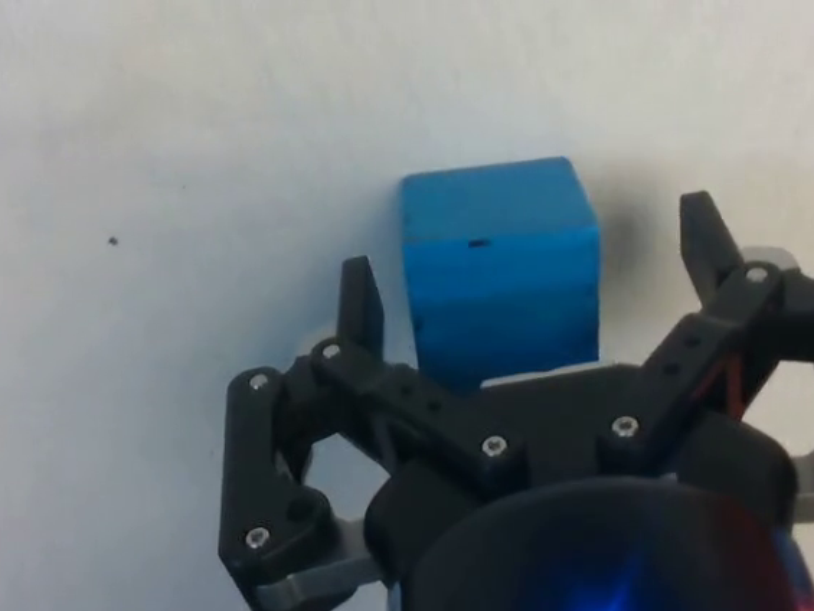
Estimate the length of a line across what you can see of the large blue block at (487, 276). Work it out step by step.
Physical size ≈ 4.7 cm
Edges: (408, 286), (599, 264)
Size in the image = √((599 - 408)² + (286 - 264)²) = 192 px
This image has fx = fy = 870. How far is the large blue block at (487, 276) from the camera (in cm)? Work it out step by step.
Distance = focal length · physical size / size in the image = 870 · 4.7 / 192 = 21.3 cm
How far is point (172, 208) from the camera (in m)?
0.271
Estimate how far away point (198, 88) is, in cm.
25.1
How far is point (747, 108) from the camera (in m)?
0.253
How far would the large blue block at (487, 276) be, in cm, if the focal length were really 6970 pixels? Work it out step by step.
Distance = focal length · physical size / size in the image = 6970 · 4.7 / 192 = 170.6 cm
